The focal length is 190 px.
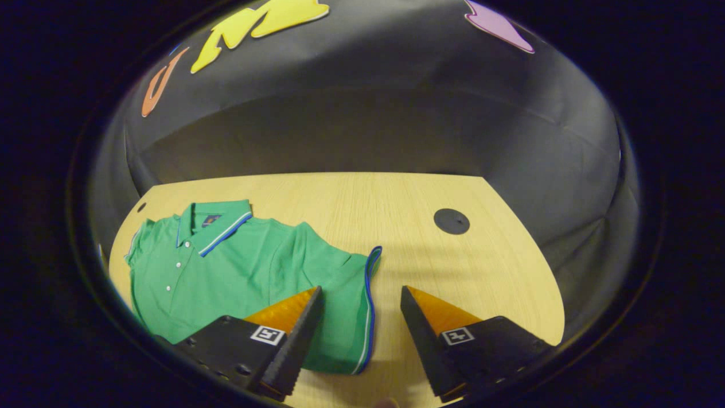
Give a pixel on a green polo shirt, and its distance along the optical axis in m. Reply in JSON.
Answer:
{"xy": [236, 272], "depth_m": 0.150}

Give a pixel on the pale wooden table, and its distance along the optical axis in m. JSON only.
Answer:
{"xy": [396, 204], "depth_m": 0.267}

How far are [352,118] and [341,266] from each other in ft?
0.776

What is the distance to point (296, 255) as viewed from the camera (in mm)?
188

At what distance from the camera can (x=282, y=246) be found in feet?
0.636

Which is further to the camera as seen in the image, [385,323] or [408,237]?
[408,237]

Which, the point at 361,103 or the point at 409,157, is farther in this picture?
the point at 409,157

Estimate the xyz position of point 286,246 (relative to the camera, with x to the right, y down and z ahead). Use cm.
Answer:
(-8.8, 5.5, 19.5)

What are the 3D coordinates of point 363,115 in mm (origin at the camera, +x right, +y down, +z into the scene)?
(1, -154, 252)

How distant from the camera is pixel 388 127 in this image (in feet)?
0.881

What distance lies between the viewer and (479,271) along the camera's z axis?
6.35 inches

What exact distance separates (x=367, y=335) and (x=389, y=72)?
0.340m

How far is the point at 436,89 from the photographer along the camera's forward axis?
20.5 cm

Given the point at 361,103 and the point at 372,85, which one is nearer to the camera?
the point at 372,85

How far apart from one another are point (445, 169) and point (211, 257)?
1.387 feet

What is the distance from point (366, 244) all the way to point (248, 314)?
15.6 centimetres

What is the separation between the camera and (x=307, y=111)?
244 millimetres

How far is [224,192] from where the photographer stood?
299 mm

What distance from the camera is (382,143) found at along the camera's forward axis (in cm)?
29.6
